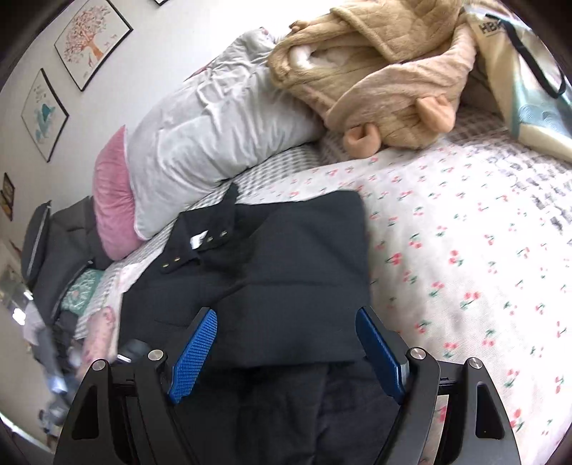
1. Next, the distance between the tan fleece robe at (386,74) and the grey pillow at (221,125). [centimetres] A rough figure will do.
46 centimetres
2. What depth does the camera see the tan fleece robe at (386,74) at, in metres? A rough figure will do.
0.23 metres
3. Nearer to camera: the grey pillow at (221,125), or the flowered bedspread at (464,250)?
the flowered bedspread
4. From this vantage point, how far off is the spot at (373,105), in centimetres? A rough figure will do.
28 centimetres
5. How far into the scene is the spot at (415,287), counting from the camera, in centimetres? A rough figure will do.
17 centimetres
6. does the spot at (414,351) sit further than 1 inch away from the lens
yes
